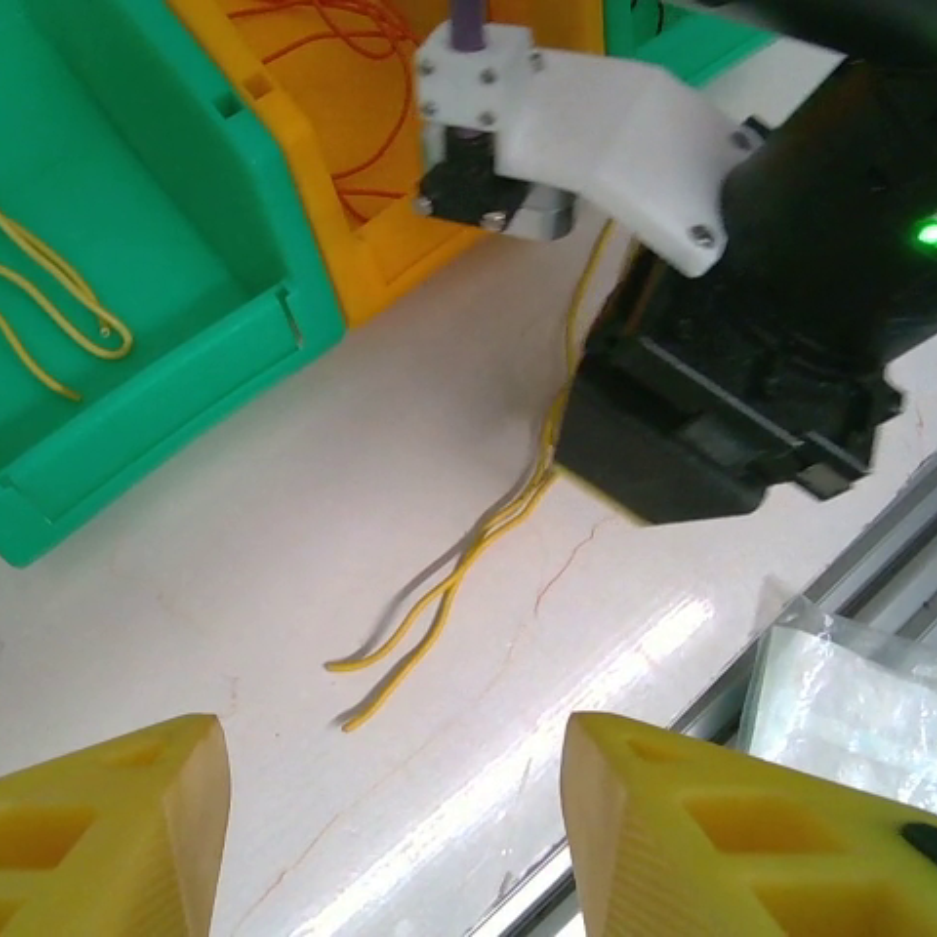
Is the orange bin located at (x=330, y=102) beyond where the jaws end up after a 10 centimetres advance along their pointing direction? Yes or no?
Yes.

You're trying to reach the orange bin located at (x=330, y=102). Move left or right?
left

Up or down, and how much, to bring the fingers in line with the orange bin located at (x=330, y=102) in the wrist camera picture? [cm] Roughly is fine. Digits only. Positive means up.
+7

